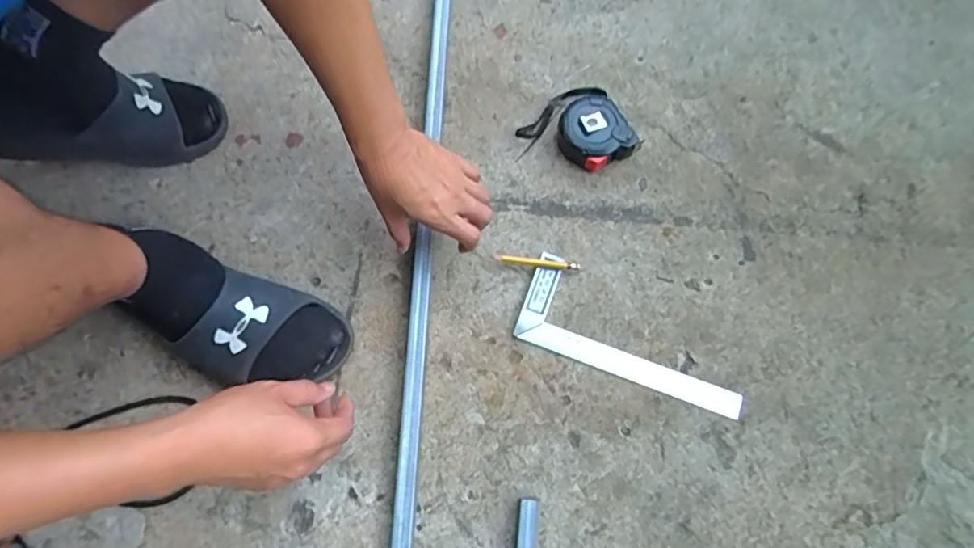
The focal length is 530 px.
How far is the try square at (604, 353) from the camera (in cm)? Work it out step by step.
Opposite edges: (519, 313), (742, 397)
Real span: about 26.0 cm
Apparent span = sqrt((742 - 519)^2 + (397 - 313)^2) = 238 px
Distance from the camera = focal length * real span / apparent span = 530 * 26.0 / 238 = 57.9 cm
